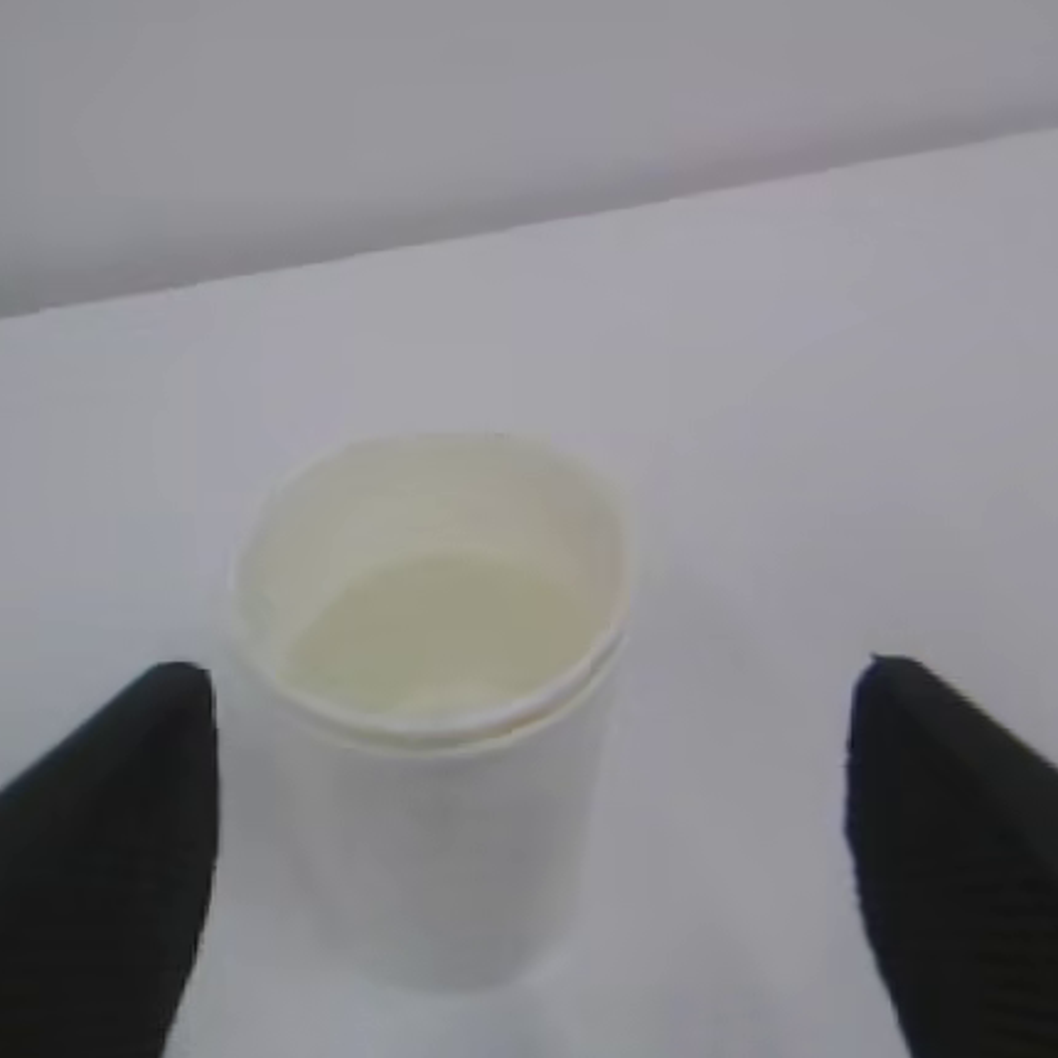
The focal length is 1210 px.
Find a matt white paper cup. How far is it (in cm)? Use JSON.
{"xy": [399, 879], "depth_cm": 19.9}
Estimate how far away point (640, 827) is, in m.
0.251
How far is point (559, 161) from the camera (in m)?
0.495
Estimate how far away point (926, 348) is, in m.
0.398
